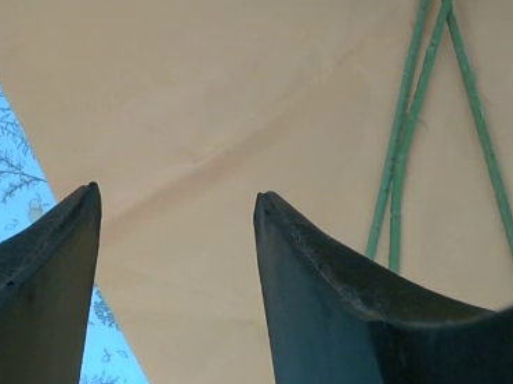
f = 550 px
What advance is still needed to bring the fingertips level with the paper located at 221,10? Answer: Approx. 19.8 centimeters.
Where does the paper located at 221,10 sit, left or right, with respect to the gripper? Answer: Hmm, right.
